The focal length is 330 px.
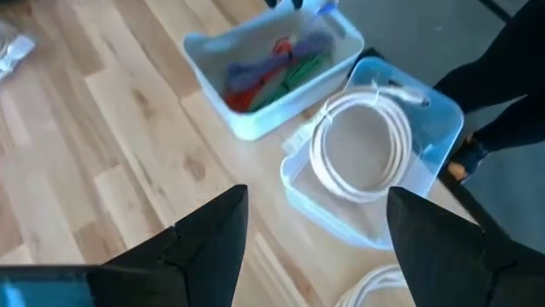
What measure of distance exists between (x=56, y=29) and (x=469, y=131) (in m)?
1.497

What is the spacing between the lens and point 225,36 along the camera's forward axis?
439mm

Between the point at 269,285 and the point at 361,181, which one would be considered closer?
the point at 269,285

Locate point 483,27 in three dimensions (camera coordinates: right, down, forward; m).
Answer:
(1.151, -0.685, 1.683)

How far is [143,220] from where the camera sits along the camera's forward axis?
0.392 m

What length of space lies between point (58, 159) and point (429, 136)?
1.542ft

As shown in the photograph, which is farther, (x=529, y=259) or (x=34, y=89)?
(x=34, y=89)

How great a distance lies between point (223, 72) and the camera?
1.532 feet

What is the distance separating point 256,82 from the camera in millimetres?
448

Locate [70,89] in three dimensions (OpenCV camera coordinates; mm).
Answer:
(-276, -88, 462)

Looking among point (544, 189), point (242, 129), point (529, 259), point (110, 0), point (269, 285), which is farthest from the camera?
point (544, 189)

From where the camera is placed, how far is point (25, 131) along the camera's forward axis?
43.5cm

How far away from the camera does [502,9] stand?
1.739m

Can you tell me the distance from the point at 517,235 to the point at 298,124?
1303 mm

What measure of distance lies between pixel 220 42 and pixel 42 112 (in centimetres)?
25.1

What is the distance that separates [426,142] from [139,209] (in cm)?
36.8

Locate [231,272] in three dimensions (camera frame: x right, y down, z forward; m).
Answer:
(-0.010, 0.030, 0.085)

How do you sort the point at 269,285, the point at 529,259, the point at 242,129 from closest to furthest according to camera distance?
1. the point at 529,259
2. the point at 269,285
3. the point at 242,129

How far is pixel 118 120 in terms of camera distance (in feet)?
1.457

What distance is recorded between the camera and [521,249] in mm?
62

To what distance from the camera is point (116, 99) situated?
0.457 m

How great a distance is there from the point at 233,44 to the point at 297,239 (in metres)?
0.275

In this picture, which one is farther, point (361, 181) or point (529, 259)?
point (361, 181)
